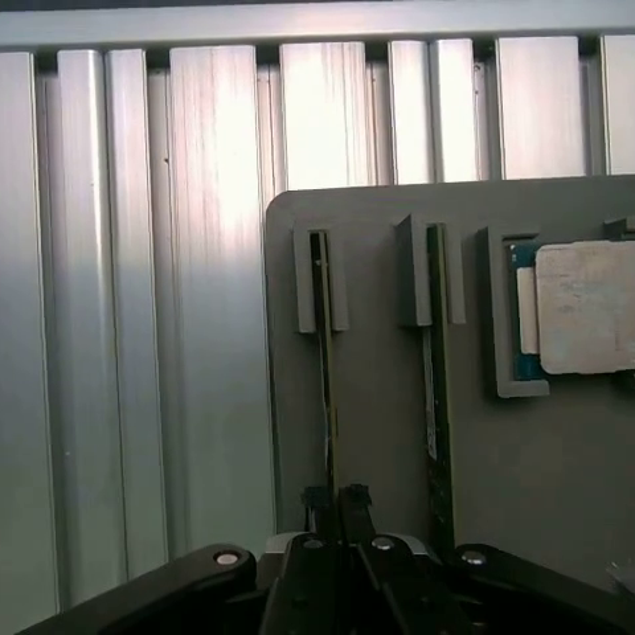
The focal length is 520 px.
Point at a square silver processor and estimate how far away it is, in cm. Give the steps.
Location: (601, 314)
Edge pixels: (597, 241), (600, 372)
Size in the image = sqrt((600 - 597)^2 + (372 - 241)^2) = 131 px
Real size ≈ 4.3 cm
Distance from the camera = focal length * real size / size in the image = 520 * 4.3 / 131 = 17.1 cm
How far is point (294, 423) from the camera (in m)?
0.183
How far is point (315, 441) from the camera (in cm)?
18.2
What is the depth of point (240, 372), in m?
0.188
